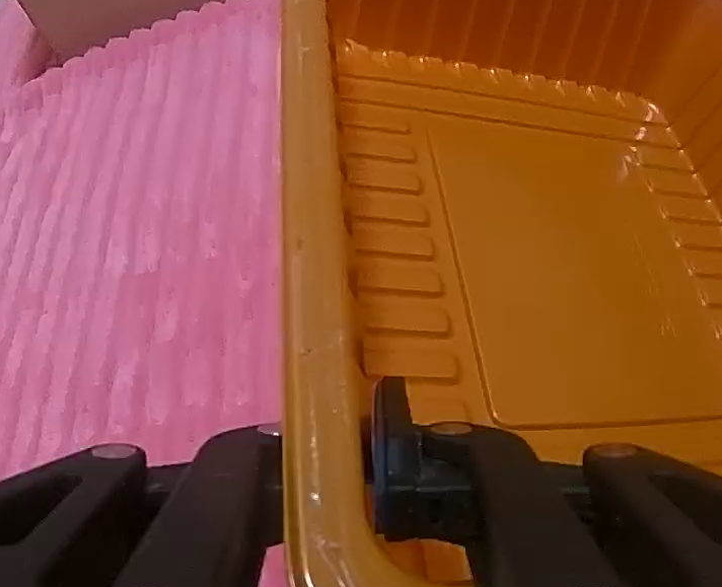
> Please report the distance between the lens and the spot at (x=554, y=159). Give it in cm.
Approx. 25.9 cm
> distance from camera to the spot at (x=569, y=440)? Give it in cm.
Approx. 18.8 cm
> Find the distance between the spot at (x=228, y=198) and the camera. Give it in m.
Approx. 0.349 m
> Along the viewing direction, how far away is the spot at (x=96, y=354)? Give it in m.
Approx. 0.314 m
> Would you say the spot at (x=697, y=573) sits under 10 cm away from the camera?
Yes
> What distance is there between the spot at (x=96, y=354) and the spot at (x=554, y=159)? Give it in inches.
Approx. 8.1 in
